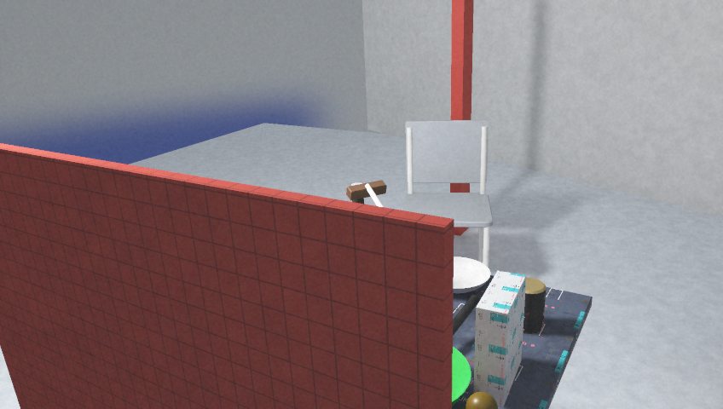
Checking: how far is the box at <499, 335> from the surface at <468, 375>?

12.8 cm

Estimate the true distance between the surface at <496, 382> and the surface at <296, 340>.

57.7 cm

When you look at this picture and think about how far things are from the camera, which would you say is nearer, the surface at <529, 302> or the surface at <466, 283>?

the surface at <529, 302>

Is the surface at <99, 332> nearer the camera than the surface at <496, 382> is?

yes

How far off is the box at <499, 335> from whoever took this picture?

99.2 cm

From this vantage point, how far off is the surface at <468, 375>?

106.8 cm

